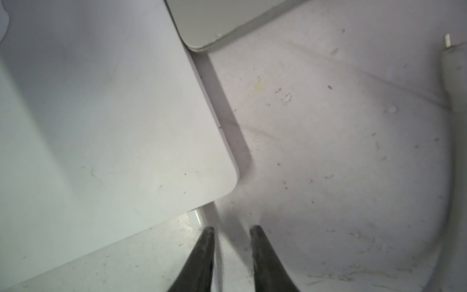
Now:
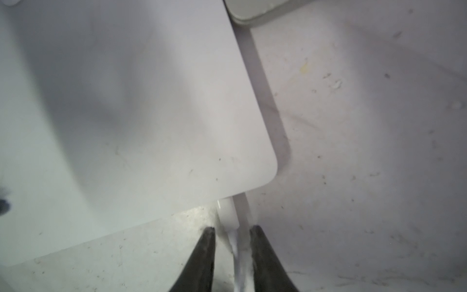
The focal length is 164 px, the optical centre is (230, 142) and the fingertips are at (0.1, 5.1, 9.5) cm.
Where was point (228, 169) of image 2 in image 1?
[194, 182]
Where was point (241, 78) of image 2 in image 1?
[200, 99]
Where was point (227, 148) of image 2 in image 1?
[192, 162]
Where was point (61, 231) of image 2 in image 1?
[45, 252]
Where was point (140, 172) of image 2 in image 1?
[114, 191]
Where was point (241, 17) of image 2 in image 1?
[195, 46]
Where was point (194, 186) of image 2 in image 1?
[165, 200]
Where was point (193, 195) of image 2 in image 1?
[166, 209]
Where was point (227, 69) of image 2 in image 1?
[186, 92]
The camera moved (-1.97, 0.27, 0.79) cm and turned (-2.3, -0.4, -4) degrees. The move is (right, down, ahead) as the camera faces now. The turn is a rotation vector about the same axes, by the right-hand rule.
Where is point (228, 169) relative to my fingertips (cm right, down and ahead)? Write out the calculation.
Match in image 1: (194, 182)
Lens distortion: small
With the camera's turn undone = (194, 182) rotated by (2.3, 0.4, 4) degrees = (193, 173)
Shift in x = 193 − 228 = -35 px
Pixels from centre = 193 − 230 = -37 px
Depth = (focal length × move right − pixels from centre × move ahead) / shift = (164 × (-1.97) − (-37) × 0.79) / (-35) = (-323.08 − (-29.23)) / (-35) = -293.85 / (-35) = 8.4 cm
Right of the camera = (x − centre x) × depth / focal length = (228 − 230) × 8.4 / 164 = -0.1 cm
Down from the camera = (y − centre y) × depth / focal length = (169 − 142) × 8.4 / 164 = 1.4 cm
Offset = (right, down, depth) − fingertips = (-0.1, 1.4, 8.4) − (0.1, 5.1, 9.5) = (-0.2, -3.7, -1.1) cm
Between the fingers? no
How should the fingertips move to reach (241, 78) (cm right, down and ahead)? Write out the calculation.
Match in image 1: (200, 99)
Lens distortion: small
With the camera's turn undone = (200, 99) rotated by (2.3, 0.4, 4) degrees = (204, 90)
Shift in x = 204 − 241 = -37 px
Pixels from centre = 204 − 230 = -26 px
Depth = (focal length × move right − pixels from centre × move ahead) / shift = (164 × (-1.97) − (-26) × 0.79) / (-37) = (-323.08 − (-20.54)) / (-37) = -302.54 / (-37) = 8.2 cm
Right of the camera ≈ 0.5 cm
Down from the camera ≈ -3.0 cm
Offset = (right, down, depth) − fingertips = (0.5, -3.0, 8.2) − (0.1, 5.1, 9.5) = (0.4, -8.1, -1.3) cm
Between the fingers? no
